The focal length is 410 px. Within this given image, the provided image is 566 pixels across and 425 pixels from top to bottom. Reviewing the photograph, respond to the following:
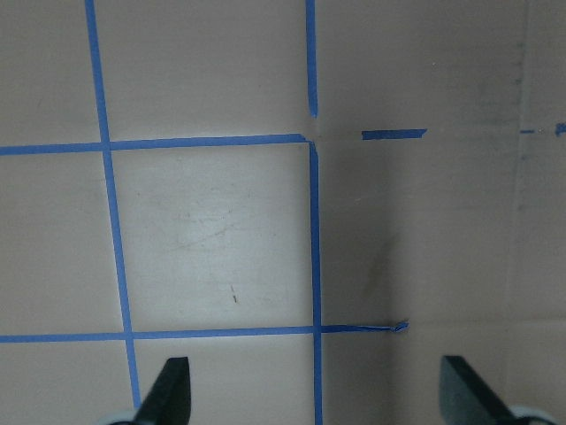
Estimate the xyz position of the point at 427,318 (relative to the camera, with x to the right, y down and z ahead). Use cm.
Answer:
(17.8, 13.4, 51.7)

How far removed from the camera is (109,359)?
1.738 feet

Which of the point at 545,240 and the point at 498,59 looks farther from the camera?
the point at 545,240

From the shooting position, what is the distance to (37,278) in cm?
50.7

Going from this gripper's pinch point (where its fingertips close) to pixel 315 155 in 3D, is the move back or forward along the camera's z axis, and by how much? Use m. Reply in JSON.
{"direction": "forward", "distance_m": 0.314}

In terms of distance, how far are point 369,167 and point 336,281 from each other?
144 mm

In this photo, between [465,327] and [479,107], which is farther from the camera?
[465,327]

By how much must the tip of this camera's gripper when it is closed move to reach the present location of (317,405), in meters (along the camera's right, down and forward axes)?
(0.028, 0.199, 0.382)

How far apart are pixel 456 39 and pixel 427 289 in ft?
0.957

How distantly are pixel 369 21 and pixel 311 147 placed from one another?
0.148 metres

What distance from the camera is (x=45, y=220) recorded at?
492mm

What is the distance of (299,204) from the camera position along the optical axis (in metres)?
0.487

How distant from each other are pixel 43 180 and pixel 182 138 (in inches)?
6.83

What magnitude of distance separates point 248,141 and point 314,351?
0.911 feet

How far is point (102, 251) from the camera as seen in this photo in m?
0.499

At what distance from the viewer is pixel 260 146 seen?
47.3 centimetres

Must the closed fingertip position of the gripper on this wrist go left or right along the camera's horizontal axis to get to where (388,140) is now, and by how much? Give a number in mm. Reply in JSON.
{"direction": "right", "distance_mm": 105}

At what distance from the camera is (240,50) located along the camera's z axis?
45.2 centimetres

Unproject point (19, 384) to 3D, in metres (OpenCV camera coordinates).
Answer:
(-0.354, 0.229, 0.538)

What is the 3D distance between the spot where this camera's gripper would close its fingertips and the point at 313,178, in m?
0.335

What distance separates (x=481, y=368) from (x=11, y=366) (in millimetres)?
613

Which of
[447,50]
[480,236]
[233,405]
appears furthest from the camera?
[233,405]

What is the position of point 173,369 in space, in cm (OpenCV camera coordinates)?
(-3.7, 5.1, 13.3)

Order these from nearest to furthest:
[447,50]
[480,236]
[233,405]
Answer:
1. [447,50]
2. [480,236]
3. [233,405]

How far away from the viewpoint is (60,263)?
1.650ft

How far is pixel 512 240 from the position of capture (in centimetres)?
49.5

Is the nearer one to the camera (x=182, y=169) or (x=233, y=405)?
(x=182, y=169)
